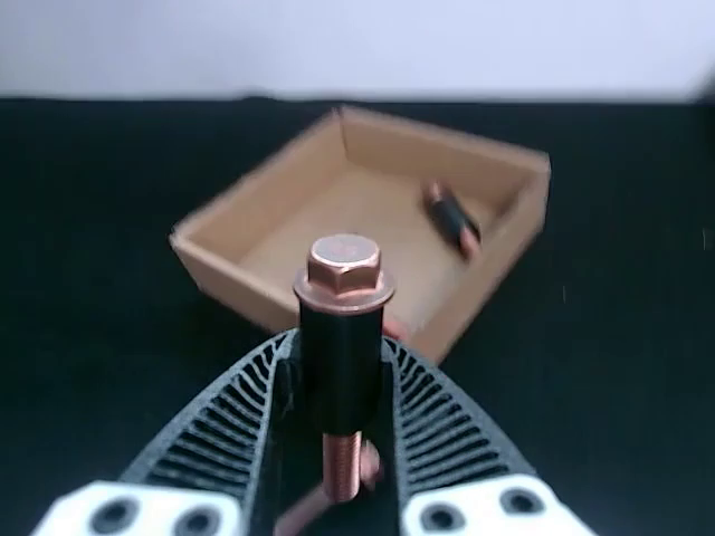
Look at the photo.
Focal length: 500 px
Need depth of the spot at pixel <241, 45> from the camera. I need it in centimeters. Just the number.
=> 51.7
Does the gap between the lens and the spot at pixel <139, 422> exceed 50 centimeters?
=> No
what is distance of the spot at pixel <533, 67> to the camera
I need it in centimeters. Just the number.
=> 46.7
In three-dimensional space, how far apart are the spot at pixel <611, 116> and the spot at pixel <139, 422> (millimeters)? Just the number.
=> 438
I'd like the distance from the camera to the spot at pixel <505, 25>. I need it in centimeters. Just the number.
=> 44.7
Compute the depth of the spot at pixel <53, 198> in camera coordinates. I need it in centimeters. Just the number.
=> 44.4
